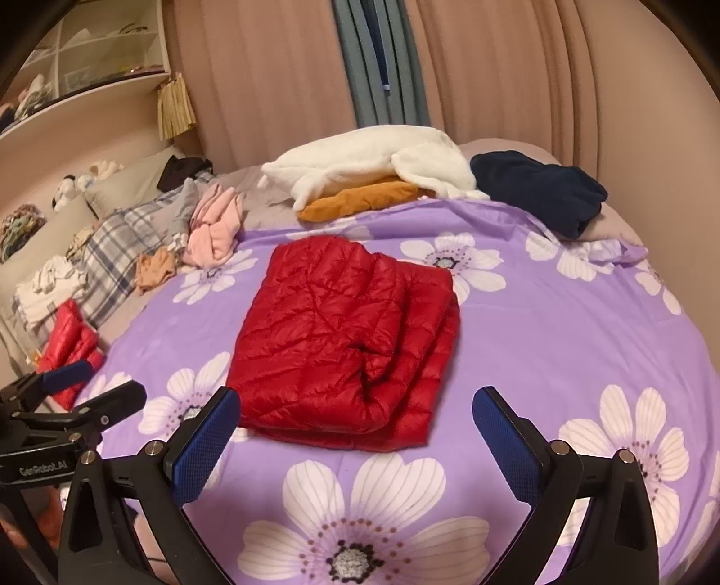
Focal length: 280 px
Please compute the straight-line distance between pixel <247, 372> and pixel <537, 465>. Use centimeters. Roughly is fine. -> Roughly 25 cm.
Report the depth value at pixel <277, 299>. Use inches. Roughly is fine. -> 11 in.
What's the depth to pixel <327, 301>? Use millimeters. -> Depth: 261 mm.
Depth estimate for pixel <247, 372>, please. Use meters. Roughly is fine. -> Roughly 0.25 m from the viewpoint.
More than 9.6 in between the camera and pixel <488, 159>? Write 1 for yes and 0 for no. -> 1
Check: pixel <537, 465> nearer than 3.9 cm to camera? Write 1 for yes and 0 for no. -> 0
